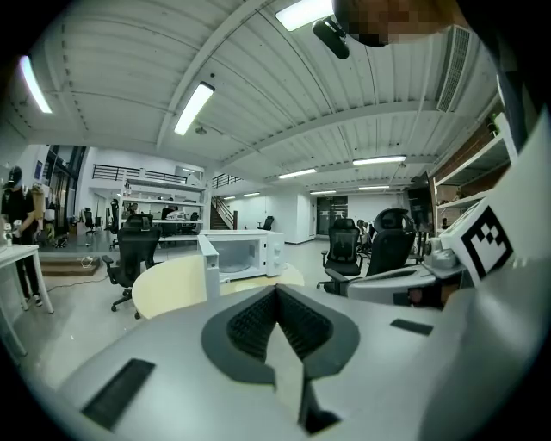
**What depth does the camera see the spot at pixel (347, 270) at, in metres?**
1.651 metres

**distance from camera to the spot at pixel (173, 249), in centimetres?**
305.4 centimetres

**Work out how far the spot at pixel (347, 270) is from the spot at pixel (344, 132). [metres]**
2.612 metres

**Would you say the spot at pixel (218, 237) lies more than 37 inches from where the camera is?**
No

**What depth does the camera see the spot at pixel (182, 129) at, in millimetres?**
1622 millimetres

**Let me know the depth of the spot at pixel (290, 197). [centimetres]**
544.2 centimetres

